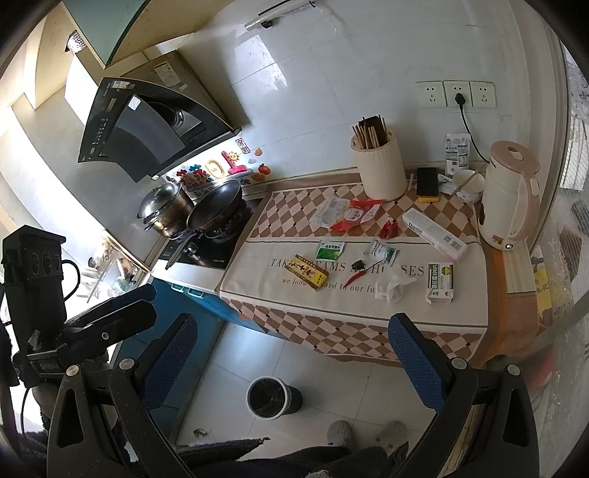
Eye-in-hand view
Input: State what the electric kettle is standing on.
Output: The table.
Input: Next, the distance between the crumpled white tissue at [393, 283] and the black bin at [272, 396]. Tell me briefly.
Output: Straight line: 92.5 centimeters.
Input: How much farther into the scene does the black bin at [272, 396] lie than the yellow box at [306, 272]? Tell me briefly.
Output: Around 37.2 centimeters, I think.
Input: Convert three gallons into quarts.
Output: Three gallons is twelve quarts.
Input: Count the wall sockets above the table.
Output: There are three wall sockets.
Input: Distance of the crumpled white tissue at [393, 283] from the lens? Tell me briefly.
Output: The crumpled white tissue at [393, 283] sits about 49.3 centimeters away.
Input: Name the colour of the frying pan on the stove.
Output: The frying pan is black.
